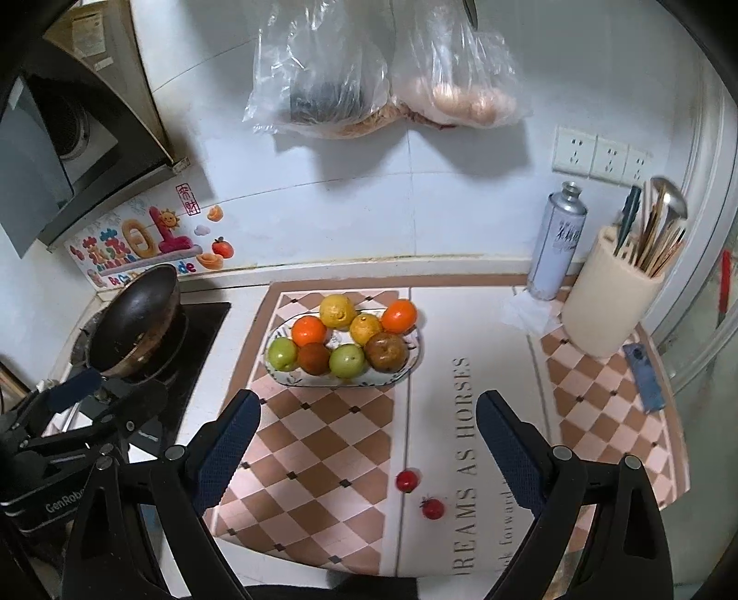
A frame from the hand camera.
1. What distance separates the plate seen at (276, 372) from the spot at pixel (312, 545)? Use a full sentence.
In the real scene, the plate seen at (276, 372) and the spot at pixel (312, 545) are separated by 29.4cm, point to point.
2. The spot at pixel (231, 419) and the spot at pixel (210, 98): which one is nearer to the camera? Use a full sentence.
Comparing how far the spot at pixel (231, 419) and the spot at pixel (210, 98) are from the camera, the nearer is the spot at pixel (231, 419).
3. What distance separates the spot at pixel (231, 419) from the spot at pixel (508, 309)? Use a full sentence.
A string stretched from the spot at pixel (231, 419) to the spot at pixel (508, 309) would measure 52.9cm.
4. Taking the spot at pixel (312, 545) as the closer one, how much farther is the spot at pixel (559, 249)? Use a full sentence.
Along the optical axis, the spot at pixel (559, 249) lies beyond the spot at pixel (312, 545) by 12.8cm.
